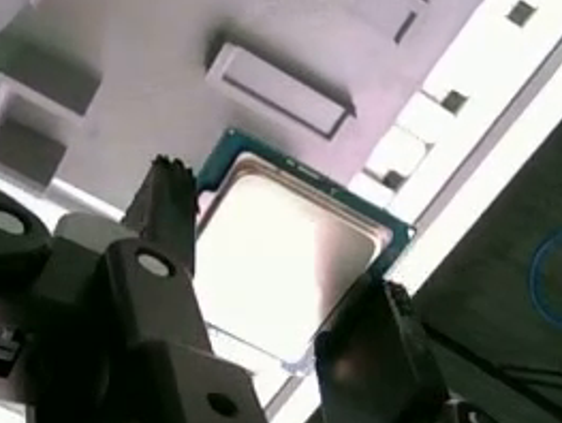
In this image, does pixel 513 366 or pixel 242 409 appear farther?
pixel 513 366

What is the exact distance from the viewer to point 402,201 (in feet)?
1.209

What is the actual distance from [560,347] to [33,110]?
4.114 ft

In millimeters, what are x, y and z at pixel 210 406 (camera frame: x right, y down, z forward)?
(-7, 20, 84)

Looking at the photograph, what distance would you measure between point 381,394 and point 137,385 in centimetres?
5.7

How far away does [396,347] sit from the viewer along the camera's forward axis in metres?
0.138

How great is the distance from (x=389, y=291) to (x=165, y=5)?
7.99 inches

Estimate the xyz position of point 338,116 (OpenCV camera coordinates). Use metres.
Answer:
(0.021, -0.035, 0.332)

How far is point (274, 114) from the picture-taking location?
0.330 meters

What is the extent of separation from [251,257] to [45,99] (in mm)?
174

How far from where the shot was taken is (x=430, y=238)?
375mm

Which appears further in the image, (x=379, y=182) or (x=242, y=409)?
(x=379, y=182)

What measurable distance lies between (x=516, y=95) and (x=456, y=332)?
1.106 m

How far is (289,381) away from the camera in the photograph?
1.341 feet

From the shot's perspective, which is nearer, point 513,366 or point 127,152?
point 127,152

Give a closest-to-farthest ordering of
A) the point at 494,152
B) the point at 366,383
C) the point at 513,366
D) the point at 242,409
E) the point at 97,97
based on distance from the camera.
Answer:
the point at 242,409
the point at 366,383
the point at 97,97
the point at 494,152
the point at 513,366

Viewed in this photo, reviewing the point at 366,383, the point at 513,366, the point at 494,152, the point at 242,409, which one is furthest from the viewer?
the point at 513,366

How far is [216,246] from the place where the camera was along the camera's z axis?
147 millimetres

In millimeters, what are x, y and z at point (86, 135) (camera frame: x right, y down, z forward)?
(-79, -30, 343)

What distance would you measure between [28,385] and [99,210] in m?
0.265

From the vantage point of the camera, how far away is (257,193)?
0.468 ft

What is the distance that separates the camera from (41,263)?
0.106 m

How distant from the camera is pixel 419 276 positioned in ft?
1.261
